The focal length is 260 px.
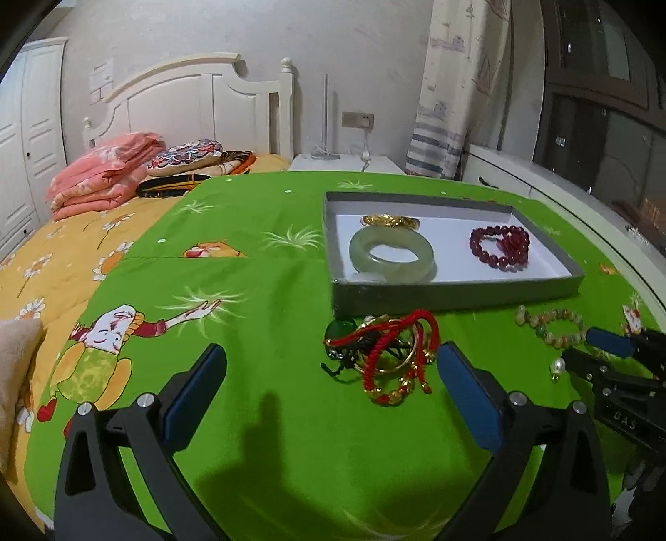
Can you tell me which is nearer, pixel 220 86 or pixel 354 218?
pixel 354 218

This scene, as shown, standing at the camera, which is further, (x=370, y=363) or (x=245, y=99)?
(x=245, y=99)

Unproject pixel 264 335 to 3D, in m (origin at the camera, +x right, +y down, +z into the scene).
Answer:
(-0.047, 0.042, 0.170)

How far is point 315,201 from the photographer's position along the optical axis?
35.8cm

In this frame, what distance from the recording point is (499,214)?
0.32m

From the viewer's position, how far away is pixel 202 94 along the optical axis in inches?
40.44

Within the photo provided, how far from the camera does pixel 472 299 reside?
184mm

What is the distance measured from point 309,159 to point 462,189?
95.4cm

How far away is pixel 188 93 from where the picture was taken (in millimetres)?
1009

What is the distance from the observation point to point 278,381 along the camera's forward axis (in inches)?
5.64

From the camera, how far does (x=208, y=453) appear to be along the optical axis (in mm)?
102

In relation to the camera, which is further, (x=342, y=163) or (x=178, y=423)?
(x=342, y=163)

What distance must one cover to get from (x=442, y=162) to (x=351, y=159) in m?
0.47

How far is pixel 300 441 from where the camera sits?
11.5 centimetres

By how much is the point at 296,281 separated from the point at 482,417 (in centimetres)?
17.6

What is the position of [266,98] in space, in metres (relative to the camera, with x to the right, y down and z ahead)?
(-0.347, -0.921, 1.093)

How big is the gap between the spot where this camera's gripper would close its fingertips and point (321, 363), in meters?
0.03

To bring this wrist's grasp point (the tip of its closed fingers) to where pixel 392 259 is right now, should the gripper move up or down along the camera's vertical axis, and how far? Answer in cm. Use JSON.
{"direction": "up", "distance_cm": 4.9}

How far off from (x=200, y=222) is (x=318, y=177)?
23.6 centimetres

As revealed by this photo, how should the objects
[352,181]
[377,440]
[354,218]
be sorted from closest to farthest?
[377,440] → [354,218] → [352,181]

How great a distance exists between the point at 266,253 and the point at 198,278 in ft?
0.23

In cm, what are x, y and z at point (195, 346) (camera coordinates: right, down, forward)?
(-9.7, 5.1, 15.8)

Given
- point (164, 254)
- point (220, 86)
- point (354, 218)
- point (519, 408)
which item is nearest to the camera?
point (519, 408)

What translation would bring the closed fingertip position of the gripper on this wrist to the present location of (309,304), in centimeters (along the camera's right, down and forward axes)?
(-1.7, -1.1, 6.5)

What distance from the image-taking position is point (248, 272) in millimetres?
224

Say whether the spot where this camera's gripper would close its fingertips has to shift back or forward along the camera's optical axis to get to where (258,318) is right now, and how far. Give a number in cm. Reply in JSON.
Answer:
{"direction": "forward", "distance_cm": 5.1}

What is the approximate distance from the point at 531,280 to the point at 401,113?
54.34 inches
